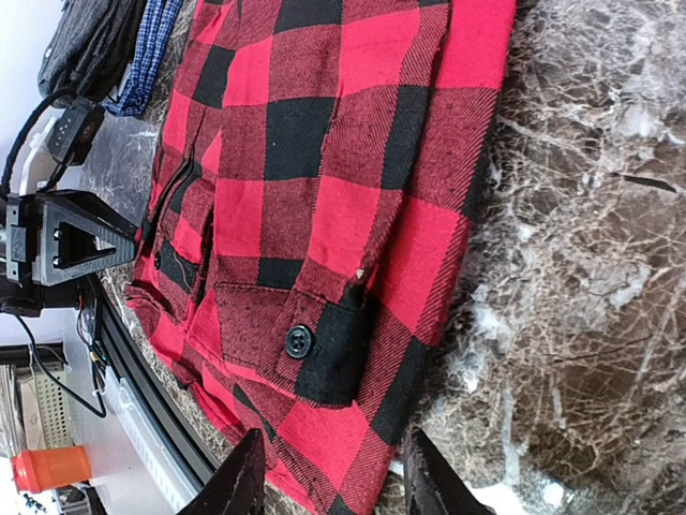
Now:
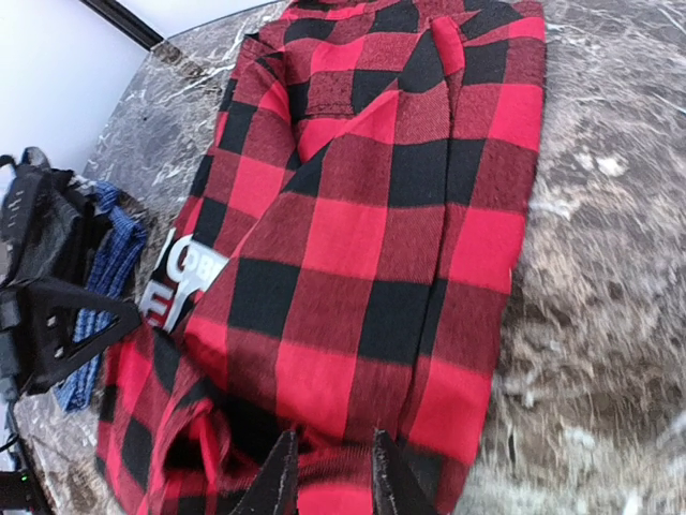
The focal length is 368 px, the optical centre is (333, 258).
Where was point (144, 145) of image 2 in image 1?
out of view
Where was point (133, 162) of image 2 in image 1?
out of view
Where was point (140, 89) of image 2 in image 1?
out of view
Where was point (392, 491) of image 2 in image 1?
on the gripper
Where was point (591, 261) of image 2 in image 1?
out of view
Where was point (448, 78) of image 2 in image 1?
out of view
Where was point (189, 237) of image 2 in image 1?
out of view
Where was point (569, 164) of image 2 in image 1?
out of view
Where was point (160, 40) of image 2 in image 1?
out of view
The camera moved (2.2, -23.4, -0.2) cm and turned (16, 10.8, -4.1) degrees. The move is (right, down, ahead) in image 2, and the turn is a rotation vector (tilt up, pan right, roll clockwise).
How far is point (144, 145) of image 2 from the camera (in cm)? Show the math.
Same point in image 1: out of view, so can't triangulate
Depth by eye ≈ 38.6 cm
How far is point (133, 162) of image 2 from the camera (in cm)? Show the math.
Same point in image 1: out of view, so can't triangulate
Depth by eye ≈ 38.6 cm
